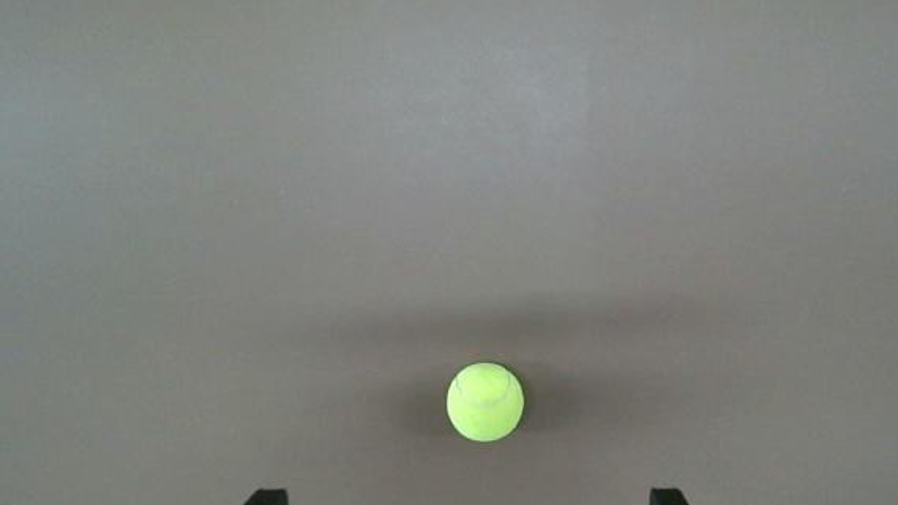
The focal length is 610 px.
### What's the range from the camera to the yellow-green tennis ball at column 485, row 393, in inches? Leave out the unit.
19.5

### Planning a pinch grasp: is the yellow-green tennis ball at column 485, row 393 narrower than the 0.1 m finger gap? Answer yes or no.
Yes

